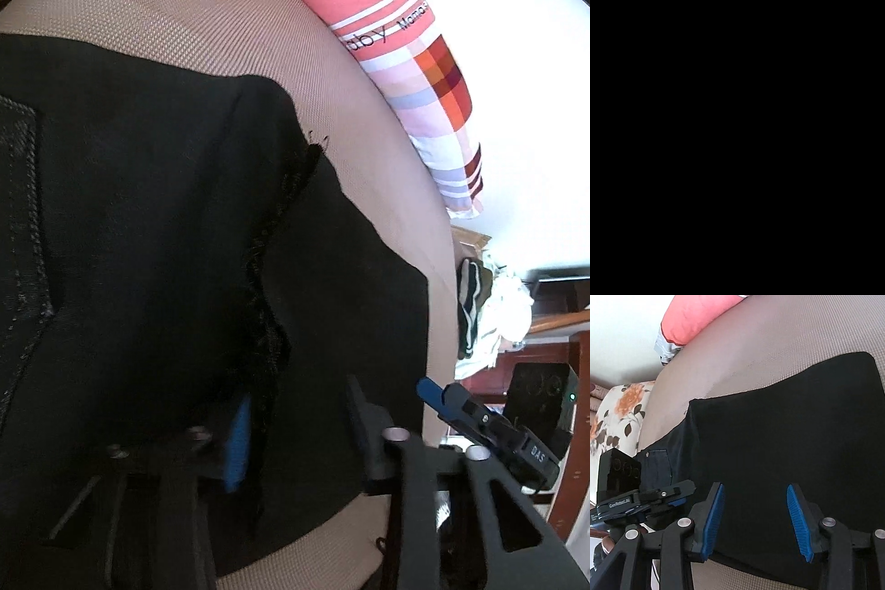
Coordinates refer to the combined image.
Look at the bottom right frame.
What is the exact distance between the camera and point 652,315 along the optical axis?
19.27 inches

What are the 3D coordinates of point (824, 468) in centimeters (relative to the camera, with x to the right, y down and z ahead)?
(6.4, 2.0, 12.3)

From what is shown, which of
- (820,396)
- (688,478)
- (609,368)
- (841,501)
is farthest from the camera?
(609,368)

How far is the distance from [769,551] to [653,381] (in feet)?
2.699

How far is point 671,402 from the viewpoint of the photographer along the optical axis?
428 millimetres

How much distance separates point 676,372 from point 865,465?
20.76 inches

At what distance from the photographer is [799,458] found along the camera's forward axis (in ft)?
0.460

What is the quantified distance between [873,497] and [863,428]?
0.050 metres

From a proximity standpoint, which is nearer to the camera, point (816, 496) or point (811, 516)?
point (811, 516)

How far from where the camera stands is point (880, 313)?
0.354 feet

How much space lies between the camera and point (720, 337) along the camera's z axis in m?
0.352

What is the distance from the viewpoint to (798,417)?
149 mm

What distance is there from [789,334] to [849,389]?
127 millimetres

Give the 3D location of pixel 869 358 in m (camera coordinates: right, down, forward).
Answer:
(0.109, -0.071, 0.113)

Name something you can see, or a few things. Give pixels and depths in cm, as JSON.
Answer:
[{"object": "beige bed", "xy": [873, 313], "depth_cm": 11.3}, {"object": "black pants", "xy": [793, 429], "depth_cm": 15.0}, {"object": "floral pillow", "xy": [613, 423], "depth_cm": 65.2}]

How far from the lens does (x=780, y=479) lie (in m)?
0.148

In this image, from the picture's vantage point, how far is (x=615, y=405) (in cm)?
69.7
